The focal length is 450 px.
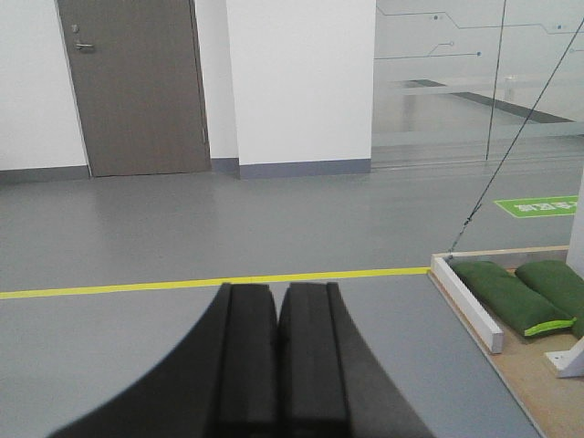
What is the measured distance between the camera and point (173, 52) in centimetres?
321.2

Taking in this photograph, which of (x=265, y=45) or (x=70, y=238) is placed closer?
(x=70, y=238)

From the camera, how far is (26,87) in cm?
325.7

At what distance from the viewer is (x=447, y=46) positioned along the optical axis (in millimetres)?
3158

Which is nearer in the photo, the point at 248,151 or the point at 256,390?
the point at 256,390

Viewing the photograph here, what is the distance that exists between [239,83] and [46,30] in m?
1.381

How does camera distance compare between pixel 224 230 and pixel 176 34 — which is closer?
pixel 224 230

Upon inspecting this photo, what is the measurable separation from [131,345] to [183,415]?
1.647m

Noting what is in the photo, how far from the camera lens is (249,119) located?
3.161m

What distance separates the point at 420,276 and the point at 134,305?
3.851ft

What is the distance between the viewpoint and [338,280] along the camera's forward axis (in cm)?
187.8

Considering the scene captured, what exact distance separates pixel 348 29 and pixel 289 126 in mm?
739

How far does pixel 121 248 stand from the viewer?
7.569 ft

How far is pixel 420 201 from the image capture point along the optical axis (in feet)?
8.944

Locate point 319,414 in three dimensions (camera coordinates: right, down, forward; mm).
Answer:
(6, 36, 75)

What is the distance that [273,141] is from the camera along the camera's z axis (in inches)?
126.87

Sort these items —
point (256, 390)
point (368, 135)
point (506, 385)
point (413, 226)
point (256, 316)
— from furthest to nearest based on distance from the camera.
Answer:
point (368, 135) > point (413, 226) > point (506, 385) > point (256, 316) > point (256, 390)

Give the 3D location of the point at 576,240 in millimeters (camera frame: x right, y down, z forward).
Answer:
(1165, 167, 1797)

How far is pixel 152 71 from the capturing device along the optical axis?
3.253m

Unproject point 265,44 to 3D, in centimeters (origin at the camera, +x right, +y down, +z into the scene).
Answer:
(-10.5, -101.9, 299.5)

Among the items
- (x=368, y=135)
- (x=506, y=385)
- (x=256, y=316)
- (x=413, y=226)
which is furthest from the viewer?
(x=368, y=135)

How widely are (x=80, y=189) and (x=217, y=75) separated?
1283 mm

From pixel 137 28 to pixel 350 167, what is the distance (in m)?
1.788
